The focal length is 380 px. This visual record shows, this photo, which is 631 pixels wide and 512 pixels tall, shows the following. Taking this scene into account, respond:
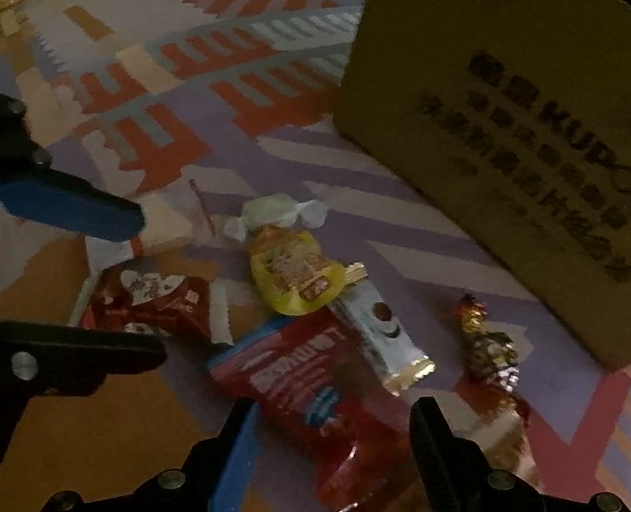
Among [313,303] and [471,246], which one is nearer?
[313,303]

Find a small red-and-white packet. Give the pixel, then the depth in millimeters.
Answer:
(149, 304), 131 millimeters

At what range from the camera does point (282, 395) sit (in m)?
0.119

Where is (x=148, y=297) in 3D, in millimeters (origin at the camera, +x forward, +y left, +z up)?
(132, 62, -14)

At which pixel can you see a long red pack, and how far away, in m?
[305,385], 0.121 m

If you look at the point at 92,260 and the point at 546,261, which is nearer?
the point at 92,260

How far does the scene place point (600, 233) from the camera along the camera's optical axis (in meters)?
0.137

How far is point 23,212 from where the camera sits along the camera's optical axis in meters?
0.100

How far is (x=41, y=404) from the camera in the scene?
11.7 centimetres

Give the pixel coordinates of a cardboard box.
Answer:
(549,174)

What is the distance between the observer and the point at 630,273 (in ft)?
0.433

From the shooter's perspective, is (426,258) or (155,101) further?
(155,101)

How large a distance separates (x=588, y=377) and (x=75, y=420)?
0.248 metres

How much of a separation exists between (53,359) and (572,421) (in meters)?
0.214

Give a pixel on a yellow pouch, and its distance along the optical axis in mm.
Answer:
(290, 273), 152 mm

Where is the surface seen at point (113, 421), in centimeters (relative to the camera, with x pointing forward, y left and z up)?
(12.1, 7.8, -6.0)

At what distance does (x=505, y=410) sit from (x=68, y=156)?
0.263 m

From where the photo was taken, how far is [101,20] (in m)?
0.333

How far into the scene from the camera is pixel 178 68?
26.7cm

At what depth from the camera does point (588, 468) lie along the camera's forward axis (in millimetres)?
133

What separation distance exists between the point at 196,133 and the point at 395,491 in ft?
0.701
